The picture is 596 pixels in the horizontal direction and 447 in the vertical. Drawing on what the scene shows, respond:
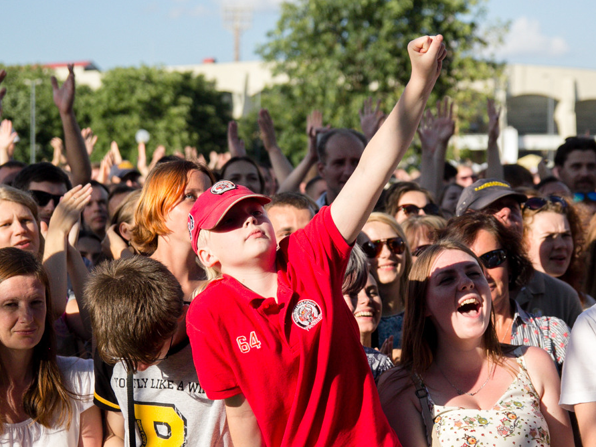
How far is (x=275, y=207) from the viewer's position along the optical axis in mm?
4114

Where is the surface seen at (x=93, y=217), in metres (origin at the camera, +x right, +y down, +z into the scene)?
(-1.82, -0.05, 6.24)

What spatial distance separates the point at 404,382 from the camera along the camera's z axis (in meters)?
2.78

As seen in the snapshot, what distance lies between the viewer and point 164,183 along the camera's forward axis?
10.9 ft

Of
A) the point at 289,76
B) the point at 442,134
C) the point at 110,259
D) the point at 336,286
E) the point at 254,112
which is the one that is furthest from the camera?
the point at 254,112

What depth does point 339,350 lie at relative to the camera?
2.26 m

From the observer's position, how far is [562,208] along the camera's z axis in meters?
4.59

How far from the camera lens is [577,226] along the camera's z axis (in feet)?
15.6

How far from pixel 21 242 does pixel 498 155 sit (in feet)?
14.5

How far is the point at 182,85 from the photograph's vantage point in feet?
162

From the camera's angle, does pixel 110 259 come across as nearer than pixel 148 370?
No

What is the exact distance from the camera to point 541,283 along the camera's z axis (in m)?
3.96

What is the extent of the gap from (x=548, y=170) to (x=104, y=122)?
1568 inches

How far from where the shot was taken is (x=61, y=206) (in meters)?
3.81

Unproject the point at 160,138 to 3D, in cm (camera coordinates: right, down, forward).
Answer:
(-906, -561, 4617)

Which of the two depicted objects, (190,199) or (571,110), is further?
(571,110)

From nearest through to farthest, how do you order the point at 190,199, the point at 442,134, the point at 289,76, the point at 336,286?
the point at 336,286, the point at 190,199, the point at 442,134, the point at 289,76

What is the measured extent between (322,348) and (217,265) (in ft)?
1.68

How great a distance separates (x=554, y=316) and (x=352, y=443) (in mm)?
1865

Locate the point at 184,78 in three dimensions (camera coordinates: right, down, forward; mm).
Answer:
(-8108, -10334, 50057)

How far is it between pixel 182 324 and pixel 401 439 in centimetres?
95

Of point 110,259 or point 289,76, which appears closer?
point 110,259

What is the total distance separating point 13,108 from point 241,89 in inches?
735
